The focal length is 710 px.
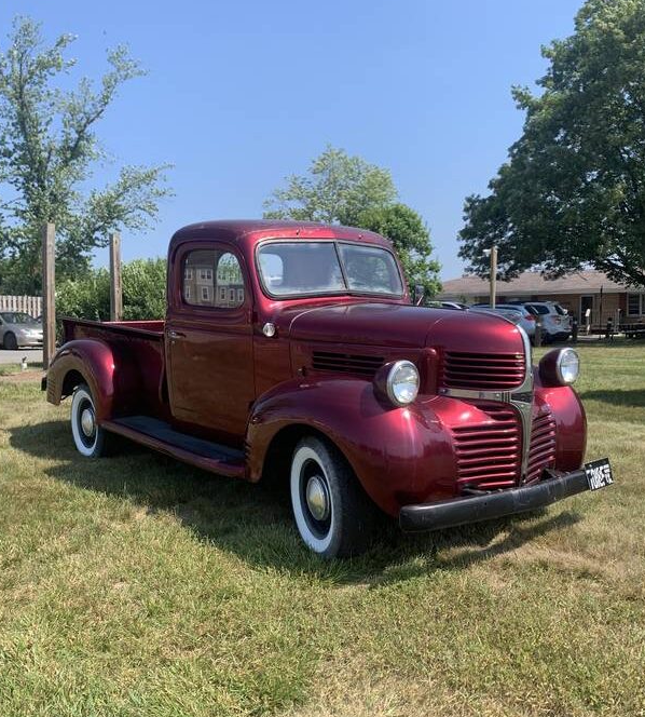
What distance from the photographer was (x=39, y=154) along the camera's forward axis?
32329 mm

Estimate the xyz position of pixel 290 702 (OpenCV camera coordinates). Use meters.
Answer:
(-0.11, 1.21, 2.48)

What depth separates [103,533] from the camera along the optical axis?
4137 millimetres

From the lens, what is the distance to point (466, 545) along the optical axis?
3968 mm

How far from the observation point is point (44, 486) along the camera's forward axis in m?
5.15

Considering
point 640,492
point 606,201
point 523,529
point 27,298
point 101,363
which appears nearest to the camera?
point 523,529

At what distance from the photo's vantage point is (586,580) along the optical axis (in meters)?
3.50

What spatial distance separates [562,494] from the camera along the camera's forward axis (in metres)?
3.69

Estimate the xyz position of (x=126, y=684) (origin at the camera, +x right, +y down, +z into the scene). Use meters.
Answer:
(-0.72, 1.19, 2.58)

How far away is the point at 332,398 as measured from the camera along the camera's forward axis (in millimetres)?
3642

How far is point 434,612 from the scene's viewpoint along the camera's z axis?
3.12 meters

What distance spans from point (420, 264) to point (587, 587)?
1364 inches

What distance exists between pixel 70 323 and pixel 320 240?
3.27 metres

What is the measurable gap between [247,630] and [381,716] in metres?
0.77

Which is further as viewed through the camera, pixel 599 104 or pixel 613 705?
pixel 599 104

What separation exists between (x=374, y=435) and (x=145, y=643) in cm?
136

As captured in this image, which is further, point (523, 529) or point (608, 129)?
point (608, 129)

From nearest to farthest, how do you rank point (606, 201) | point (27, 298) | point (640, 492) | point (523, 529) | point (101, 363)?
point (523, 529) → point (640, 492) → point (101, 363) → point (606, 201) → point (27, 298)

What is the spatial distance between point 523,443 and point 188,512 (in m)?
2.20

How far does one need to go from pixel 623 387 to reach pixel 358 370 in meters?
8.30

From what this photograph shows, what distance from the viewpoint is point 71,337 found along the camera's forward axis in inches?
279

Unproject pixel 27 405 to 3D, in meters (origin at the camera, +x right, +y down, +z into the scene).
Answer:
(-3.83, 0.61, 9.18)

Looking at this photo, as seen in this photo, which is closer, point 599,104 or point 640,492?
point 640,492
